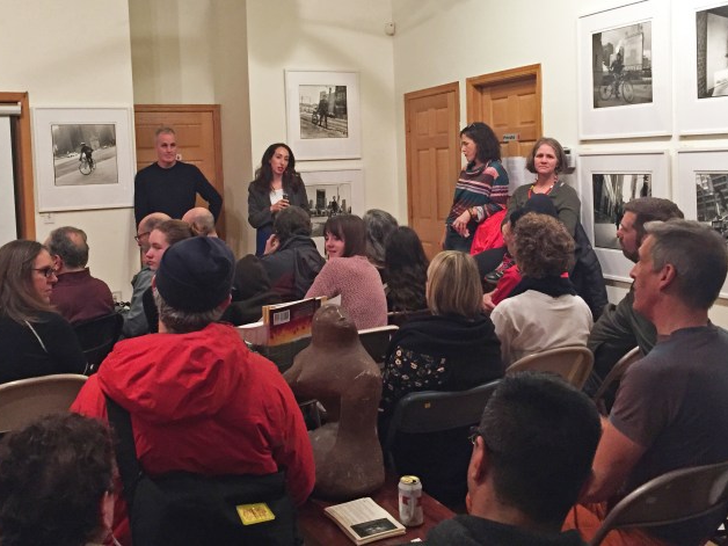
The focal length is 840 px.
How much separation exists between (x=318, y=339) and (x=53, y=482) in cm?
124

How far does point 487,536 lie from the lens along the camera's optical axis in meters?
1.30

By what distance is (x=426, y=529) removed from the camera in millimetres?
2423

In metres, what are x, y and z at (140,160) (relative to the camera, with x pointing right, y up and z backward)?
(-2.05, 1.03, -7.77)

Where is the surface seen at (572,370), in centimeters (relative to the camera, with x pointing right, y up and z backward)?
(77, -36, -312)

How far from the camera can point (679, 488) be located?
202 centimetres

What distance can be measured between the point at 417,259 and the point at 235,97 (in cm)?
418

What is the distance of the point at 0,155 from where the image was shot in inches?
262

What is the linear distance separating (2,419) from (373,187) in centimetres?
555

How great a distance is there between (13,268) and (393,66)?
217 inches

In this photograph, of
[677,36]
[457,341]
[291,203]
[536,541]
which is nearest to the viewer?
[536,541]

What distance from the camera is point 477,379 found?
2.94m

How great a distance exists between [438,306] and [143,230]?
7.79ft

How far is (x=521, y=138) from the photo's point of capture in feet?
20.7

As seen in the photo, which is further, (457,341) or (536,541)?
(457,341)

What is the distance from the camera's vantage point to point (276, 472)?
2.11 m

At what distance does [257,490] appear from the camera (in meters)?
2.04

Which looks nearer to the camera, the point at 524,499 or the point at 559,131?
the point at 524,499

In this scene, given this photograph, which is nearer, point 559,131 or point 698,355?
point 698,355

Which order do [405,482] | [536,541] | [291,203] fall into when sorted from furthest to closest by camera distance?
[291,203] → [405,482] → [536,541]

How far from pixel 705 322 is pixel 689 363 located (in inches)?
7.1

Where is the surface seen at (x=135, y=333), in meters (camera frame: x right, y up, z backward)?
(-1.13, -0.30, -4.18)

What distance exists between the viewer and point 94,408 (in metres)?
1.95
